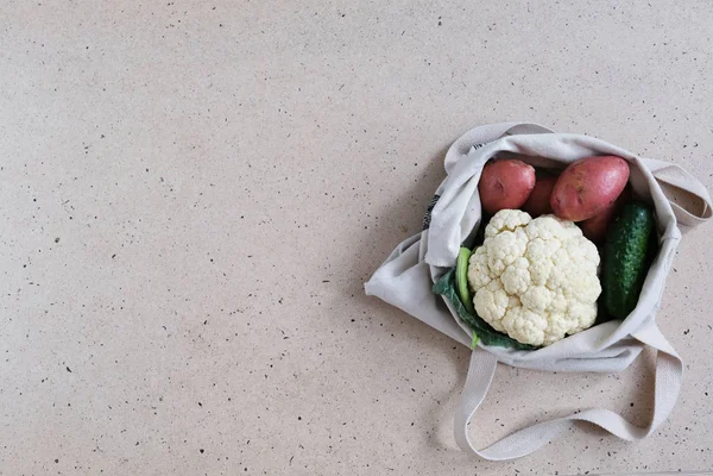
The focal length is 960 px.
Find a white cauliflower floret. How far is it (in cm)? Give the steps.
Location: (535, 277)
Edge pixels: (486, 226), (584, 329)
Size in pixels = √((584 - 486)² + (329 - 226)²) = 142 px
Real size ≈ 15.5 cm
Depth = focal length · real size / size in pixels = 960 · 15.5 / 142 = 104.8 cm
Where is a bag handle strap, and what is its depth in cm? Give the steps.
Location: (565, 424)
Edge pixels: (455, 426), (679, 383)
Size in pixels = √((679 - 455)² + (426 - 383)²) = 228 px
Real size ≈ 26.6 cm
Depth = focal length · real size / size in pixels = 960 · 26.6 / 228 = 112.0 cm
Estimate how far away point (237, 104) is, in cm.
117.2
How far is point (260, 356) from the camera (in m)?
1.148
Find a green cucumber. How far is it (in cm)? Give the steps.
Location: (628, 257)
Edge pixels: (616, 317), (638, 202)
Size in pixels = √((638 - 616)² + (317 - 202)²) = 117 px
Real size ≈ 12.9 cm
Depth = focal length · real size / size in pixels = 960 · 12.9 / 117 = 105.8 cm
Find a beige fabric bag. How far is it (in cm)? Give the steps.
Location: (574, 349)
Edge pixels: (448, 151), (655, 427)
Size in pixels = √((655 - 448)² + (427 - 151)²) = 345 px
Real size ≈ 39.8 cm
Depth = focal length · real size / size in pixels = 960 · 39.8 / 345 = 110.7 cm
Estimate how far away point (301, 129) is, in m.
1.166
